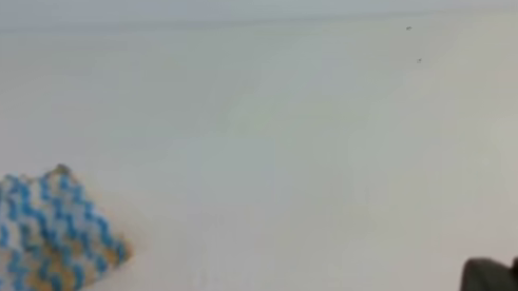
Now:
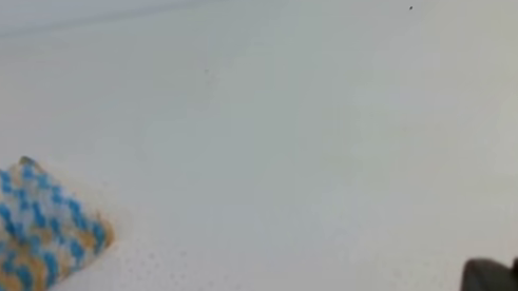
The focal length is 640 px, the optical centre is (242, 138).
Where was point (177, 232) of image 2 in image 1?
[187, 256]
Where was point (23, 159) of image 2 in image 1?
[60, 168]
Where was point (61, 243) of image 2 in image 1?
[89, 257]
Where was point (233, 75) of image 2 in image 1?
[252, 105]
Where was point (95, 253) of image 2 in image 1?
[116, 267]
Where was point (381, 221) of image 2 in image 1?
[363, 271]
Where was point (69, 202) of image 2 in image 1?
[98, 220]
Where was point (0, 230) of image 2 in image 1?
[36, 234]
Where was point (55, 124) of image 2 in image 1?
[88, 134]
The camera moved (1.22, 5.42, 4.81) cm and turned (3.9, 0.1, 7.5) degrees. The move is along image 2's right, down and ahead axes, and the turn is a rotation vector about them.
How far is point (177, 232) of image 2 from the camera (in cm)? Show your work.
Match in image 1: (187, 256)
Lens distortion: small
Corrected for the turn = (187, 256) rotated by (-3.9, -0.1, -7.5) degrees = (204, 308)
Shift in y = 308 - 232 = 76 px
Pixels from centre = 308 - 138 = 170 px
Depth = (focal length * move down - pixels from centre * move ahead) / shift = (640 * 5.42 - 170 * 4.81) / 76 = (3468.8 - 817.7) / 76 = 2651.1 / 76 = 34.9 cm
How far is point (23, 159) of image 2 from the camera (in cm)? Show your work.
Match in image 1: (60, 168)
Lens distortion: small
Corrected for the turn = (60, 168) rotated by (-3.9, -0.1, -7.5) degrees = (66, 236)
Shift in y = 236 - 159 = 77 px
Pixels from centre = 236 - 138 = 98 px
Depth = (focal length * move down - pixels from centre * move ahead) / shift = (640 * 5.42 - 98 * 4.81) / 77 = (3468.8 - 471.38) / 77 = 2997.42 / 77 = 38.9 cm
